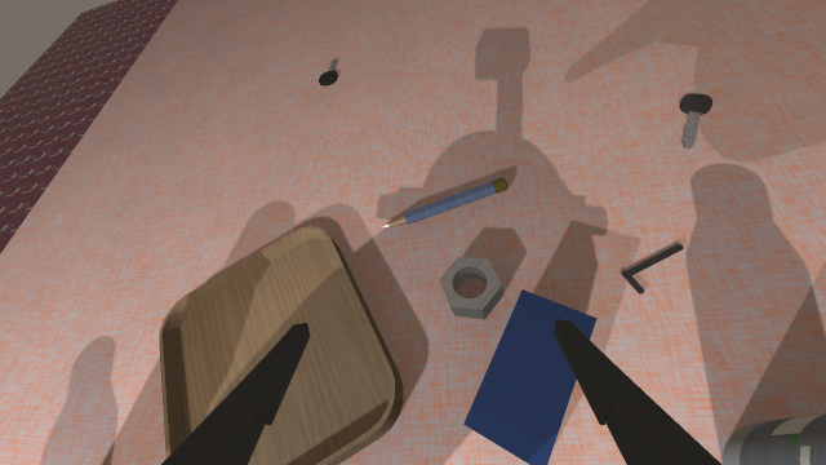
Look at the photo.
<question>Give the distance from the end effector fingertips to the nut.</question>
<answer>Roughly 4.4 in.</answer>
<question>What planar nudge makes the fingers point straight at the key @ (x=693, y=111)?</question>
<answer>7.3 in to the right and 2.0 in up, then it's aligned.</answer>
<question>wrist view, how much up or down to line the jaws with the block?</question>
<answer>Approximately 2.1 in down.</answer>
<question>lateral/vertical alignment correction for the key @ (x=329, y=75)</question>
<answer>Shift it 4.2 in to the left and 2.9 in up.</answer>
